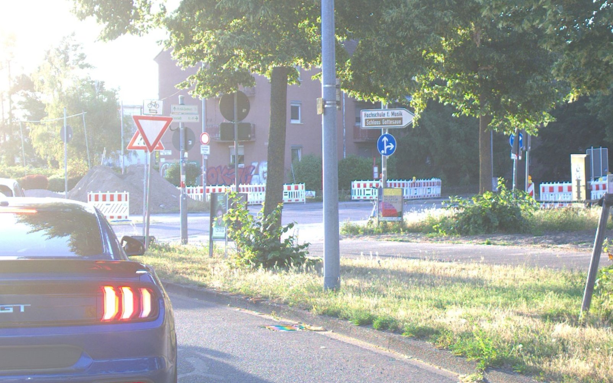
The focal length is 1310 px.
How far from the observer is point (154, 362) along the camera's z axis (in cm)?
689

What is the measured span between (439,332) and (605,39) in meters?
3.13

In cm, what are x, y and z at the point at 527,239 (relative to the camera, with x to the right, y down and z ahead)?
(456, 100, 2695)

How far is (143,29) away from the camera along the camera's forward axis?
72.3ft

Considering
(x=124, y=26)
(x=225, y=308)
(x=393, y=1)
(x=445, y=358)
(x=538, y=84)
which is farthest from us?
(x=538, y=84)

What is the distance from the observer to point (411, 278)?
17.7 meters

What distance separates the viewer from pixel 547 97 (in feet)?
104

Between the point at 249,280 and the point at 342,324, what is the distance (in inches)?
186

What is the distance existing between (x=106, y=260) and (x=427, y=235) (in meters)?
23.9

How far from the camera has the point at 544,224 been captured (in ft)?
104

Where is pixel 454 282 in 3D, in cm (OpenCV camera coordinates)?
(190, 116, 1674)

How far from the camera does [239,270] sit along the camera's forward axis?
19785mm

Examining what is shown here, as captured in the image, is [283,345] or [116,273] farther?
[283,345]

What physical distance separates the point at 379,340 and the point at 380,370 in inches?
71.7

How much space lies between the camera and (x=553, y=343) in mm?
10621

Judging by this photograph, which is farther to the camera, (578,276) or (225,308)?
(578,276)

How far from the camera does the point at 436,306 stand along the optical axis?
13.4m

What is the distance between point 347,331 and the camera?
1275 cm

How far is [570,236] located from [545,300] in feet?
43.8

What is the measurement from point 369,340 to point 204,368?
2275 mm

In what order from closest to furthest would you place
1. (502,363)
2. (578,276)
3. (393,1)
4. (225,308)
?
(502,363)
(225,308)
(578,276)
(393,1)

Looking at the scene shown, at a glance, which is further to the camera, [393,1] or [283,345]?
[393,1]

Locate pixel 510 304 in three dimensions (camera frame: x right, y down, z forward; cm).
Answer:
(215, 118, 1372)
